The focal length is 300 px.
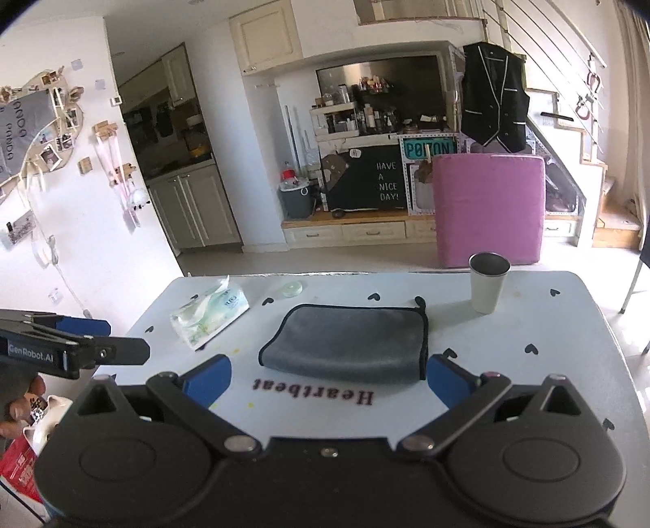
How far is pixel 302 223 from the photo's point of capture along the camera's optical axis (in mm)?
2415

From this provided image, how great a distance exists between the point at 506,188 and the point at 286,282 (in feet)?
5.134

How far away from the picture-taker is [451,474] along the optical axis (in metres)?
0.046

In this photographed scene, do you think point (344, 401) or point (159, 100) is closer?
point (344, 401)

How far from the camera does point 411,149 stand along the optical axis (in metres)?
1.842

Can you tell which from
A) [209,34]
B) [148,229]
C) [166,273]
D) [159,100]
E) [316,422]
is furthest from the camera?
[159,100]

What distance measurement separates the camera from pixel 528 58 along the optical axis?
1.199m

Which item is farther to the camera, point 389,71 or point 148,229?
point 389,71

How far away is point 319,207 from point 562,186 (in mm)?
1985

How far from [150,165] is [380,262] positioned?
106.61 inches

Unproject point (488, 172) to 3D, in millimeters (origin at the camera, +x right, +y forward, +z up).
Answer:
(959, 1578, 667)

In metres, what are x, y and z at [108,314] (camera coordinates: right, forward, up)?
(-0.945, 1.026, -0.137)

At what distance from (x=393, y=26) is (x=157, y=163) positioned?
2.686 metres

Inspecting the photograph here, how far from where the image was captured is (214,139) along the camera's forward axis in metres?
2.113

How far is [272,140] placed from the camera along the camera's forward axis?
225.8 centimetres

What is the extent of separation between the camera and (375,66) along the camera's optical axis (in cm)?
189.3

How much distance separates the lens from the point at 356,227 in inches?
90.36

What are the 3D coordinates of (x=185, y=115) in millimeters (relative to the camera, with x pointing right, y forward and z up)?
(-1324, 2205, 1511)

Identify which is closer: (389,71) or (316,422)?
(316,422)

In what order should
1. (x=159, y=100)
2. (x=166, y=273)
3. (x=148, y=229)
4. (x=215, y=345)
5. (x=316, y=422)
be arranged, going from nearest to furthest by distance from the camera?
(x=316, y=422)
(x=215, y=345)
(x=148, y=229)
(x=166, y=273)
(x=159, y=100)

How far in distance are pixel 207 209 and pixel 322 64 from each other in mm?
1634

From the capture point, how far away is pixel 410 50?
5.580 feet

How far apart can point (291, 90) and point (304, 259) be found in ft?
4.813
